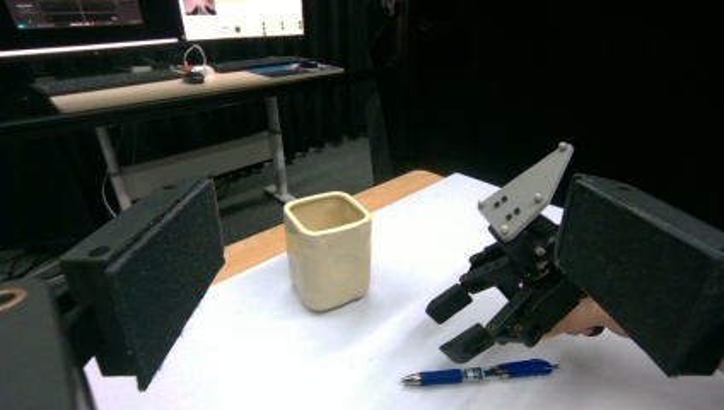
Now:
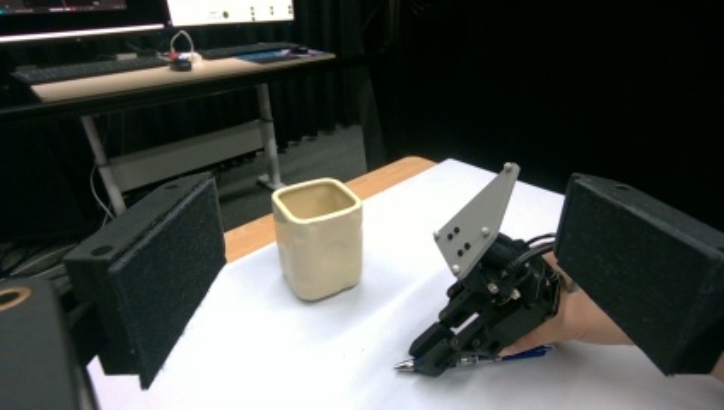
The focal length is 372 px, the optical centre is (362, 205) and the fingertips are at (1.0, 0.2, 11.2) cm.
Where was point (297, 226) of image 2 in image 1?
[308, 238]
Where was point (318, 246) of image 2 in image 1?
[327, 258]
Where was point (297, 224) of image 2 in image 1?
[308, 236]
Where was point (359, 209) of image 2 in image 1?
[368, 222]
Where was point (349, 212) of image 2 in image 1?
[358, 225]
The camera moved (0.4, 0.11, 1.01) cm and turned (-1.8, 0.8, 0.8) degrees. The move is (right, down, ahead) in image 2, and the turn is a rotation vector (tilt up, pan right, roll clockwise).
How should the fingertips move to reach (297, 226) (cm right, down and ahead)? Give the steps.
Same point in image 1: (308, 238)
Lens distortion: small
With the camera's turn undone = (308, 238) rotated by (1.8, -0.8, -0.8) degrees = (303, 227)
Disparity in x = 303 − 297 = 6 px, too small to triangulate
Depth ≈ 35.3 cm
Right of the camera = (x − centre x) × depth ÷ focal length = (297 − 362) × 35.3 ÷ 372 = -6.2 cm
Down from the camera = (y − centre y) × depth ÷ focal length = (226 − 205) × 35.3 ÷ 372 = 2.0 cm
Offset = (right, down, depth) − fingertips = (-6.2, 2.0, 35.3) − (1.0, 0.2, 11.2) = (-7.2, 1.8, 24.1) cm
Between the fingers? no
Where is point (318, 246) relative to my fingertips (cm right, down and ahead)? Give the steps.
Same point in image 1: (327, 258)
Lens distortion: small
With the camera's turn undone = (327, 258) rotated by (1.8, -0.8, -0.8) degrees = (323, 247)
Disparity in x = 323 − 318 = 5 px, too small to triangulate
Depth ≈ 36.7 cm
Right of the camera = (x − centre x) × depth ÷ focal length = (318 − 362) × 36.7 ÷ 372 = -4.3 cm
Down from the camera = (y − centre y) × depth ÷ focal length = (246 − 205) × 36.7 ÷ 372 = 4.0 cm
Offset = (right, down, depth) − fingertips = (-4.3, 4.0, 36.7) − (1.0, 0.2, 11.2) = (-5.3, 3.8, 25.5) cm
Between the fingers? no
